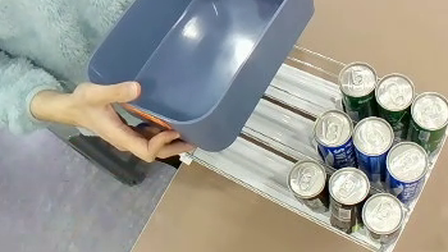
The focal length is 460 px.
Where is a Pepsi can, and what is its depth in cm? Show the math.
Position in the image: (333, 127)
Edges: (315, 141), (351, 138)
Apparent size = sqrt((351 - 315)^2 + (141 - 138)^2) = 36 px
Real size: about 4.6 cm
Depth = focal length * real size / apparent size = 460 * 4.6 / 36 = 58.8 cm
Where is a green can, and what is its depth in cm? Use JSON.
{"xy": [359, 76], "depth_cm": 53.6}
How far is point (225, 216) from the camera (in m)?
0.738
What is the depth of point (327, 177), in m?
0.583
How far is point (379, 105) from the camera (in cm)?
57.5
